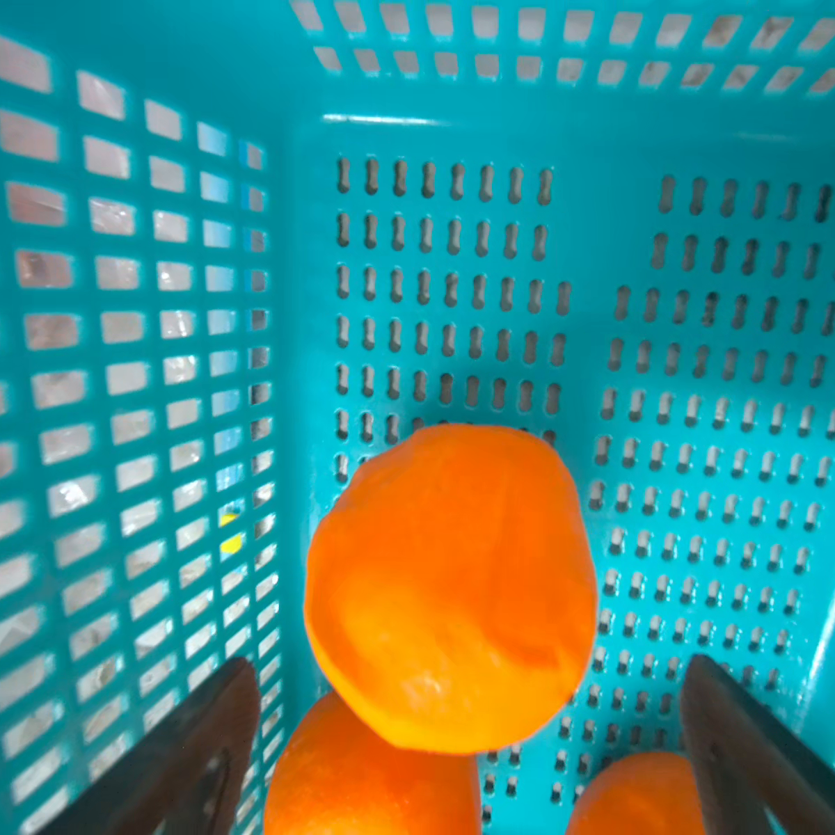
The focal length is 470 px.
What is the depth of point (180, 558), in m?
0.129
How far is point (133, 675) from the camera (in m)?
0.119
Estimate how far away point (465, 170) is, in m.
0.144
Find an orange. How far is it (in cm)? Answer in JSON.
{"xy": [449, 610], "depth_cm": 9.6}
